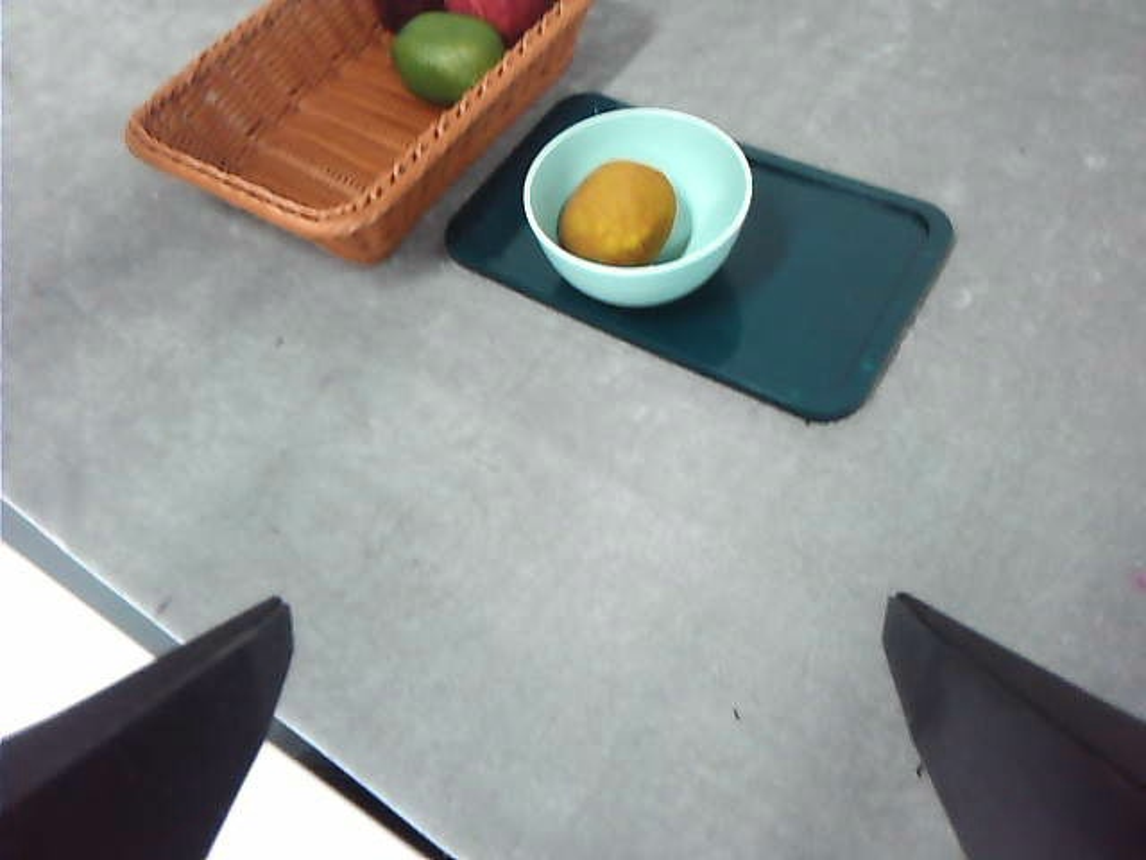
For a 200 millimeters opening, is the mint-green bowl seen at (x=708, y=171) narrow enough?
Yep.
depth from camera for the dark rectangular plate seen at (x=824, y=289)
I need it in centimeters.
45.0 centimeters.
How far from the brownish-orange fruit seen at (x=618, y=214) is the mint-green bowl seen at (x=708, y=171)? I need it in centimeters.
6.3 centimeters.
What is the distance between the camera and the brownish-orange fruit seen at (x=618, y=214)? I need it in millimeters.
432 millimeters.
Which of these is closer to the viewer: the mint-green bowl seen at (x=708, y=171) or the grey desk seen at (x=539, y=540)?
The grey desk.
